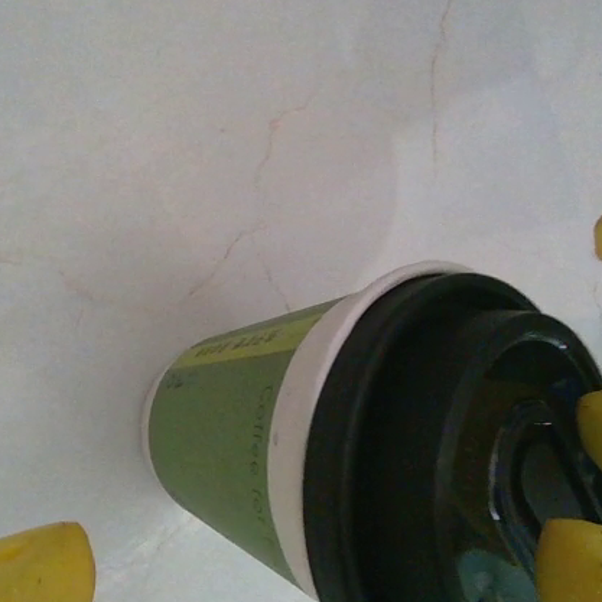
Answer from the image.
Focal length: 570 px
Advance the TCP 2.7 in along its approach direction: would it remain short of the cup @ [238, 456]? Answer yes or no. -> No.
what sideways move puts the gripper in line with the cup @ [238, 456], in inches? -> 0.6 to the left
